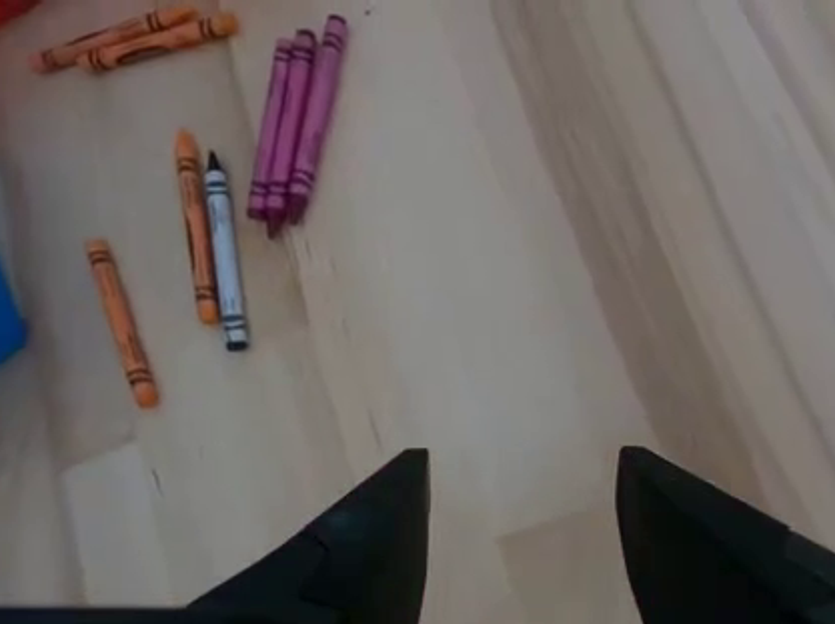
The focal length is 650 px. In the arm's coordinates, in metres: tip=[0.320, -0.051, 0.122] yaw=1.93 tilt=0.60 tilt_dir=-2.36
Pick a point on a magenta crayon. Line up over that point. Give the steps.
Magenta crayon: pixel (327, 73)
Going straight down, the gripper lands at: (592, 477)
Gap right in the image ≈ -0.104 m
Gap up in the image ≈ 0.167 m
Image right, in the arm's axes = (cos(yaw), sin(yaw)) = (cos(1.93), sin(1.93)) = (-0.352, 0.936)
Image up, in the arm's axes = (-sin(yaw), cos(yaw)) = (-0.936, -0.352)
Move = gap right × image right + gap up × image up = -0.104 × (-0.352, 0.936) + 0.167 × (-0.936, -0.352) = (-0.120, -0.156) m
Target = tip + move = (0.320, -0.051) + (-0.120, -0.156) = (0.200, -0.207) m
Length of the move = √((-0.120)² + (-0.156)²) = 0.197 m
Lined up before moving (within 0.02 m)? 0.197 ≥ 0.02, so no
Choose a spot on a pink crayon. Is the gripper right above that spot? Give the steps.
Pink crayon: pixel (273, 107)
Going straight down, the gripper lands at: (592, 477)
Gap right in the image ≈ -0.127 m
Gap up in the image ≈ 0.153 m
Image right, in the arm's axes = (cos(yaw), sin(yaw)) = (cos(1.93), sin(1.93)) = (-0.352, 0.936)
Image up, in the arm's axes = (-sin(yaw), cos(yaw)) = (-0.936, -0.352)
Move = gap right × image right + gap up × image up = -0.127 × (-0.352, 0.936) + 0.153 × (-0.936, -0.352) = (-0.099, -0.173) m
Target = tip + move = (0.320, -0.051) + (-0.099, -0.173) = (0.221, -0.224) m
Length of the move = √((-0.099)² + (-0.173)²) = 0.199 m
Lined up (within 0.02 m)? 0.199 ≥ 0.02, so no
